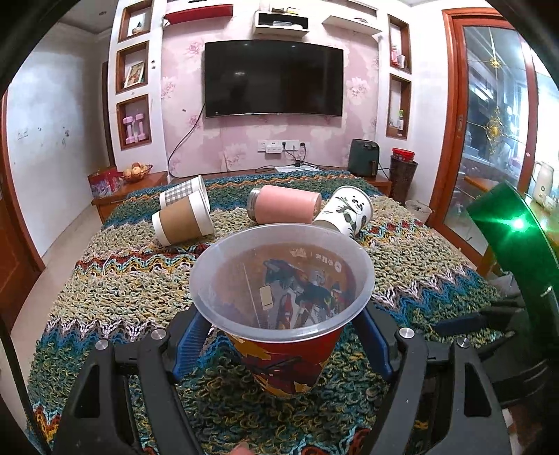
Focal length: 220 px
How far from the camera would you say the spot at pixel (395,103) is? 154.0 cm
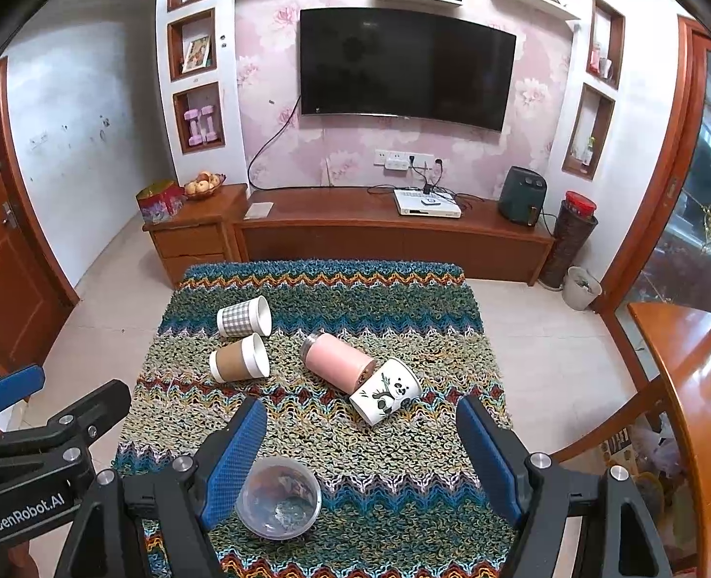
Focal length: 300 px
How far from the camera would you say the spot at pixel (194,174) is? 147.3 cm
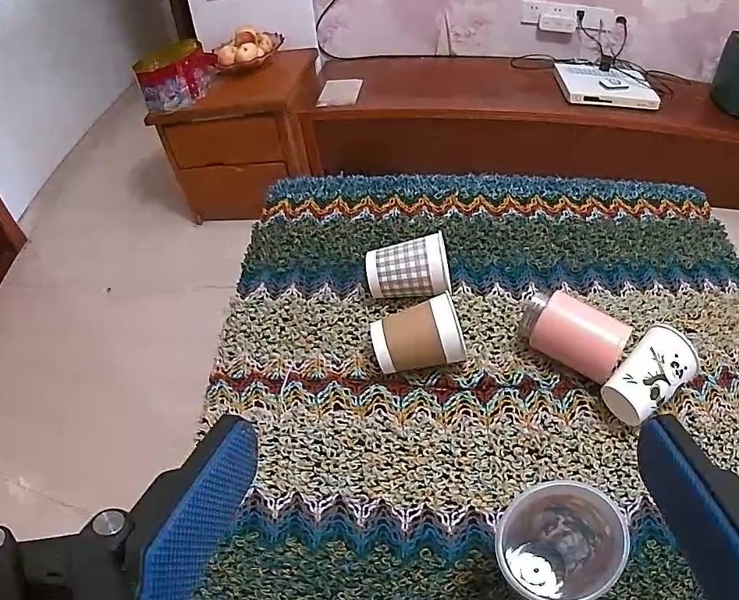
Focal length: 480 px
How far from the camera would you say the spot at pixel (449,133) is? 139.3 cm
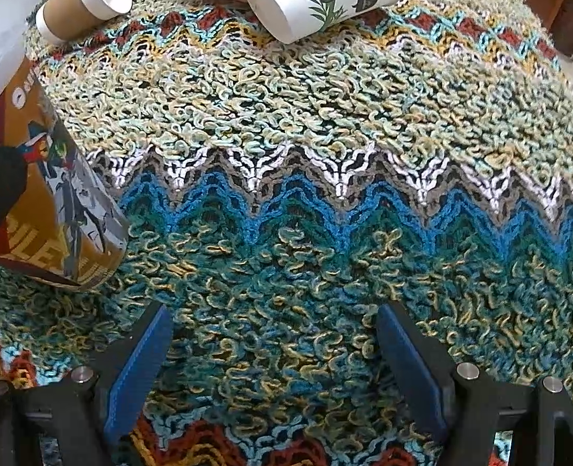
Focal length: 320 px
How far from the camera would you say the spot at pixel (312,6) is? 14.7 cm
